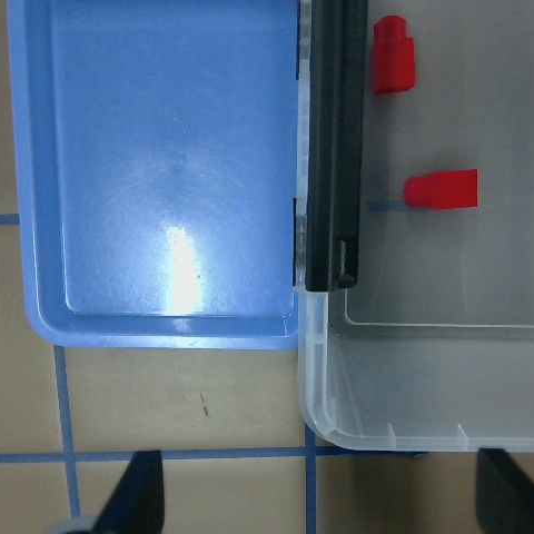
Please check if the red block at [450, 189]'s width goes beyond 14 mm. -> yes
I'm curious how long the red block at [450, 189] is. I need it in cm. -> 6.0 cm
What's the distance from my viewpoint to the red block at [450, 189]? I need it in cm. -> 42.6 cm
